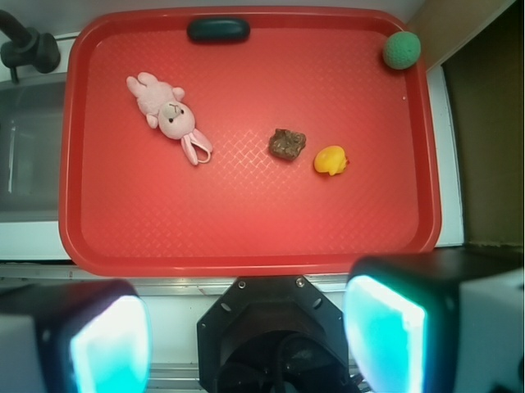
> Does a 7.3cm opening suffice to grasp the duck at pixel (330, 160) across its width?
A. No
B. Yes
B
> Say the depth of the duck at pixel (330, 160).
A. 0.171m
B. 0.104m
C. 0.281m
C
